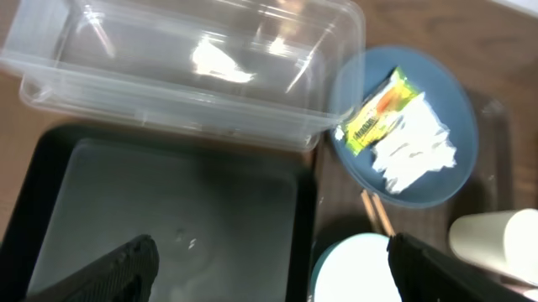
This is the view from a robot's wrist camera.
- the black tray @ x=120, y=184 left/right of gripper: left
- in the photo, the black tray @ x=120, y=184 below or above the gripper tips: above
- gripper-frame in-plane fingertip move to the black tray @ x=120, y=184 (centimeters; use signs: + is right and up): [-15.8, -8.5]
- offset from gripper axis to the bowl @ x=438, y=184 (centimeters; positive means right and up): [20.7, -11.3]
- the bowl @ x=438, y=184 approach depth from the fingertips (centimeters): 21.2
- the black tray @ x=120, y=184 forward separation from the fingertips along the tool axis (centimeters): 16.9
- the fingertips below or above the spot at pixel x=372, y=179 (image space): below
